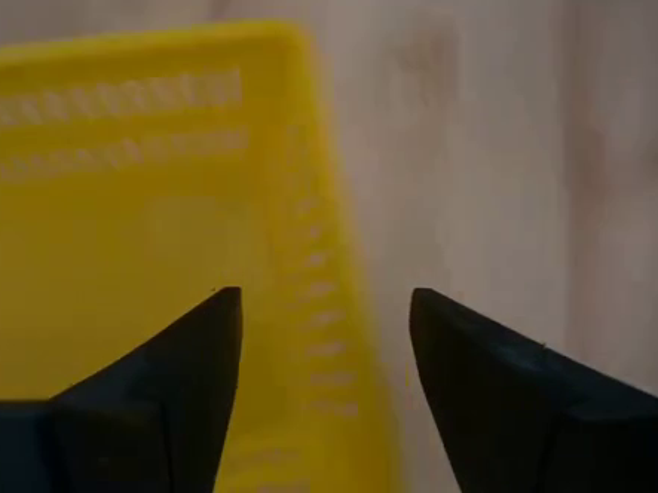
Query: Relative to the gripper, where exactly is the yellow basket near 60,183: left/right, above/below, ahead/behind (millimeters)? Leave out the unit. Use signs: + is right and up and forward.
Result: -83, +18, +50
